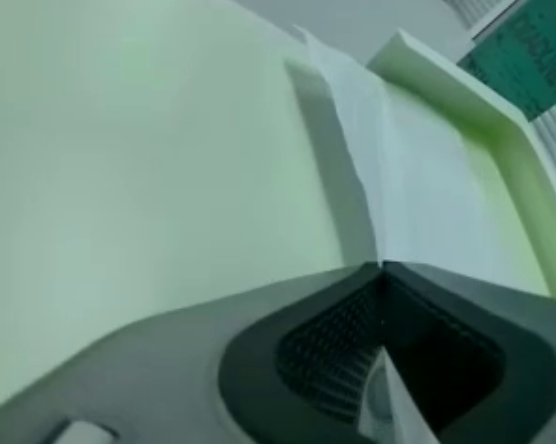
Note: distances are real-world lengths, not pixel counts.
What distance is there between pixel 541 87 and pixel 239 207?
49.2 cm

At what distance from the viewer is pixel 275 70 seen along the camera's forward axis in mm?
177

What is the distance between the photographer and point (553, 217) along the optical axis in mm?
202

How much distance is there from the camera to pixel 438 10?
470 mm

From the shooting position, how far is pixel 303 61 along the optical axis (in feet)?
0.627

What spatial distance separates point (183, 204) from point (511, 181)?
316mm

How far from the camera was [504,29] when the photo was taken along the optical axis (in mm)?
271

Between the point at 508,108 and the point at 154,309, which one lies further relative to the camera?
the point at 508,108

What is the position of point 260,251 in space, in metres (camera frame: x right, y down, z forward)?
(-0.008, 0.013, 0.140)

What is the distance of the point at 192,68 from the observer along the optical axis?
153 mm

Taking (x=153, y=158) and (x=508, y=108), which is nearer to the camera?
(x=153, y=158)

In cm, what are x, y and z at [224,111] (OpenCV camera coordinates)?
(-3.2, -5.8, 15.4)

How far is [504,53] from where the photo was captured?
0.968ft

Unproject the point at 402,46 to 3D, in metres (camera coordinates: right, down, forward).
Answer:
(0.090, -0.134, 0.175)

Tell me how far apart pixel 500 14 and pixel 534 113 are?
394 millimetres

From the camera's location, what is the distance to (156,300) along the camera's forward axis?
118 mm

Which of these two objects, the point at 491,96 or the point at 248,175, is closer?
the point at 248,175

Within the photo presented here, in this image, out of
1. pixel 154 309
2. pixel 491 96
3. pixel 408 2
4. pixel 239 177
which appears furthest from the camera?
pixel 408 2

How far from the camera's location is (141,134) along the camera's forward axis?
0.439 ft

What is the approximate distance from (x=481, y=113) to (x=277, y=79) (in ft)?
0.718

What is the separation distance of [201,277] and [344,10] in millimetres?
324

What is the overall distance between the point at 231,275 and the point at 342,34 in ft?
0.849

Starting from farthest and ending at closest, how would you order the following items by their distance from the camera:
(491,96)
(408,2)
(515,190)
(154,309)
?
1. (408,2)
2. (515,190)
3. (491,96)
4. (154,309)
